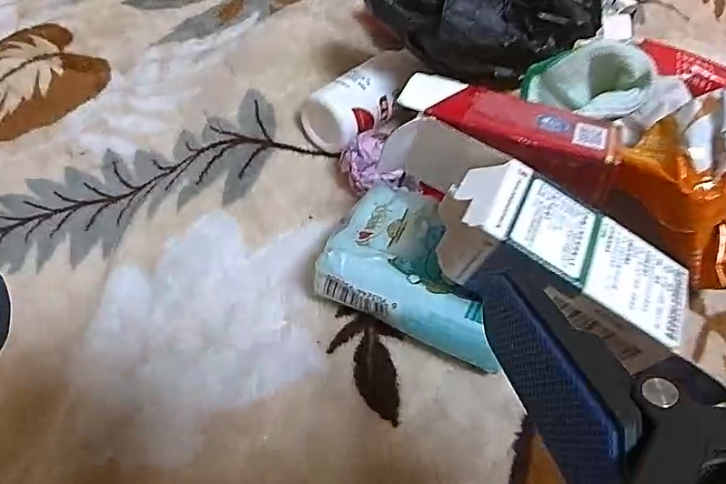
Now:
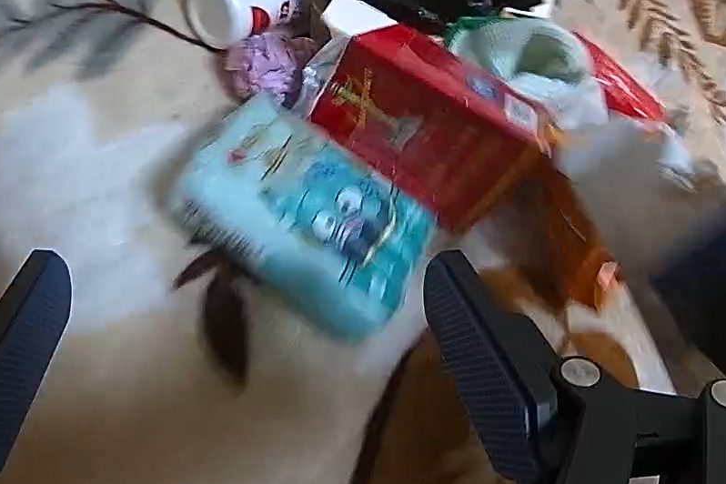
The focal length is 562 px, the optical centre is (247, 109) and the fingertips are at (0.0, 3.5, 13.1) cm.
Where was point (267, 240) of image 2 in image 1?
[401, 299]
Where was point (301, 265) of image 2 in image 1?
[434, 313]
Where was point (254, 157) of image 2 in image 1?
[378, 232]
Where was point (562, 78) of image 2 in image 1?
[636, 86]
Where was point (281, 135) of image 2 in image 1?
[399, 209]
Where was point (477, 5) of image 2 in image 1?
[542, 49]
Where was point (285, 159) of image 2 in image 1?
[405, 229]
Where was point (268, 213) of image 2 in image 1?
[398, 276]
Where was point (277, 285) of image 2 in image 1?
[417, 334]
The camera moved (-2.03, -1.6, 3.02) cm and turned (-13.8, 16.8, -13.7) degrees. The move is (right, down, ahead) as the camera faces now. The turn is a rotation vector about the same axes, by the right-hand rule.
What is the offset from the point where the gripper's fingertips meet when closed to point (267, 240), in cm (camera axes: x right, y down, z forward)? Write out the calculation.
Same point in image 1: (401, 299)
Lens distortion: too large to triangulate
Depth by eye ~ 15.6 cm
Right of the camera = (x - centre x) * depth / focal length = (267 - 247) * 15.6 / 562 = 0.6 cm
Down from the camera = (y - centre y) * depth / focal length = (240 - 109) * 15.6 / 562 = 3.6 cm
From the fingertips = (right, down, depth) - fingertips = (0.6, 3.6, 15.6) - (0.0, 3.5, 13.1) = (0.6, 0.1, 2.5) cm
Would the fingertips close on that exact spot? no
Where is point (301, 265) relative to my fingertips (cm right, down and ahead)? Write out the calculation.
Same point in image 1: (434, 313)
Lens distortion: too large to triangulate
Depth by eye ~ 15.4 cm
Right of the camera = (x - centre x) * depth / focal length = (301 - 247) * 15.4 / 562 = 1.5 cm
Down from the camera = (y - centre y) * depth / focal length = (265 - 109) * 15.4 / 562 = 4.3 cm
From the fingertips = (right, down, depth) - fingertips = (1.5, 4.3, 15.4) - (0.0, 3.5, 13.1) = (1.5, 0.8, 2.3) cm
Would the fingertips close on that exact spot? no
